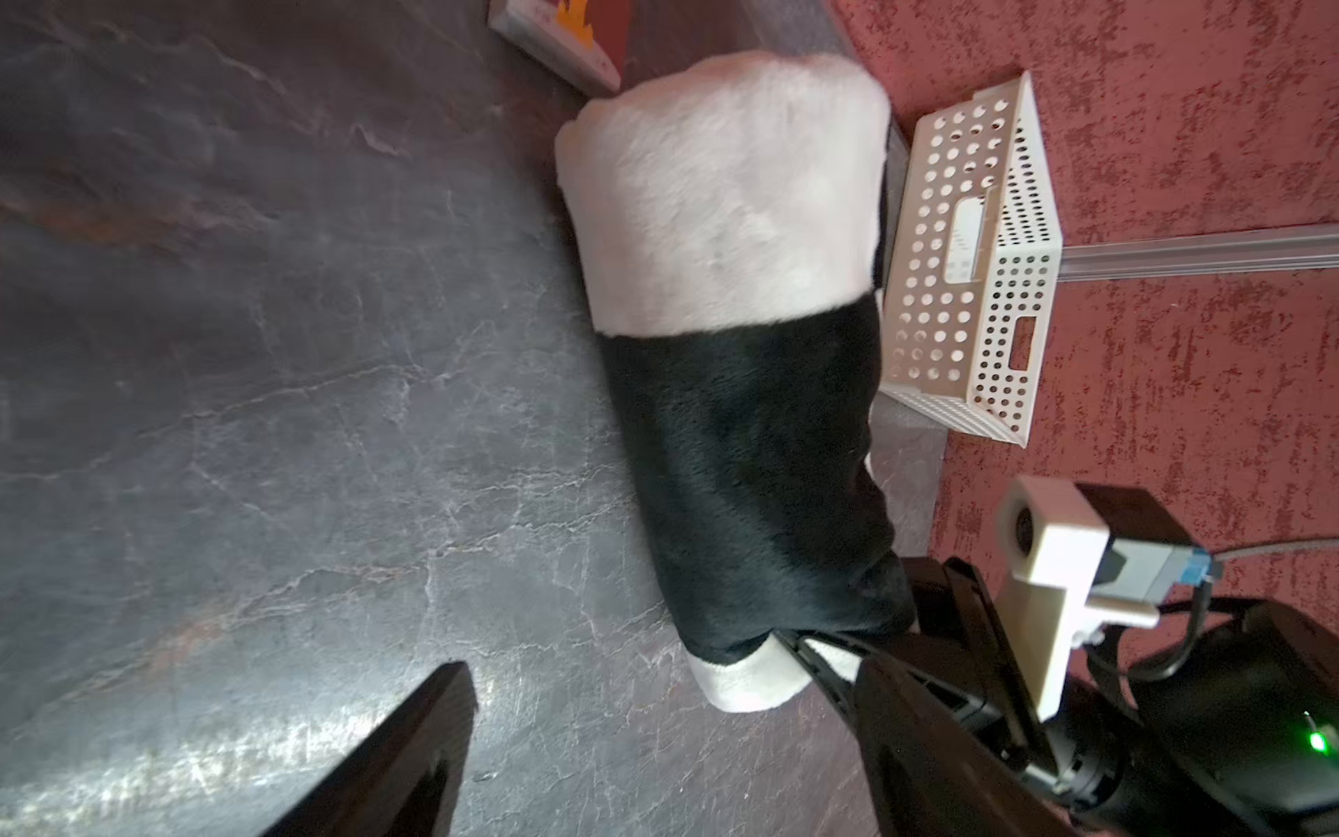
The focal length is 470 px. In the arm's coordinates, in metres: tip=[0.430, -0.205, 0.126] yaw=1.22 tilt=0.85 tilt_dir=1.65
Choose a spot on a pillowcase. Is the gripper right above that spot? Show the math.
Pillowcase: at (740, 362)
Going straight down, the gripper lands at: (446, 527)
Gap right in the image ≈ 0.074 m
Gap up in the image ≈ 0.056 m
Image right, in the arm's axes = (cos(yaw), sin(yaw)) = (cos(1.22), sin(1.22)) = (0.344, 0.939)
Image up, in the arm's axes = (-sin(yaw), cos(yaw)) = (-0.939, 0.344)
Move = gap right * image right + gap up * image up = 0.074 * (0.344, 0.939) + 0.056 * (-0.939, 0.344) = (-0.027, 0.089) m
Goal = tip + move = (0.430, -0.205) + (-0.027, 0.089) = (0.403, -0.116) m
Length of the move = sqrt((-0.027)^2 + 0.089^2) = 0.093 m
Lined up (within 0.02 m)? 0.093 >= 0.02, so no
